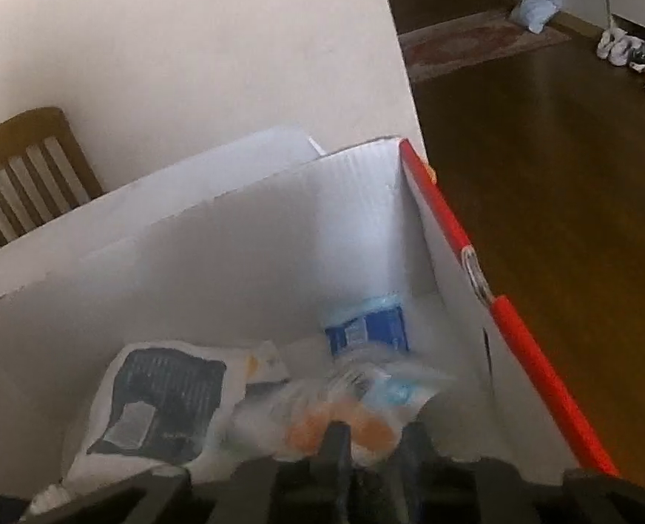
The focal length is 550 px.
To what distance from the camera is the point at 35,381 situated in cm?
27.2

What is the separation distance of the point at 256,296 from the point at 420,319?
0.268 feet

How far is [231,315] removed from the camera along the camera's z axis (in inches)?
10.64

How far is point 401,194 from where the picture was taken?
246mm

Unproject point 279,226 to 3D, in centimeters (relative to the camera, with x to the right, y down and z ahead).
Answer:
(-2.0, -1.6, 24.8)

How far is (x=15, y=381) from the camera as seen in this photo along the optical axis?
0.878 ft

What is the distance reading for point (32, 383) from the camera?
0.271m

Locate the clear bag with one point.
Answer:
(343,406)

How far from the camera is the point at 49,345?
262 millimetres

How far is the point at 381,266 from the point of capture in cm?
26.6

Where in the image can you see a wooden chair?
(10, 185)

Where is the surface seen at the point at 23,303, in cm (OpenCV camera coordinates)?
(-15.1, 1.7, 24.7)

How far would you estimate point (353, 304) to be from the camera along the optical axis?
0.276 m
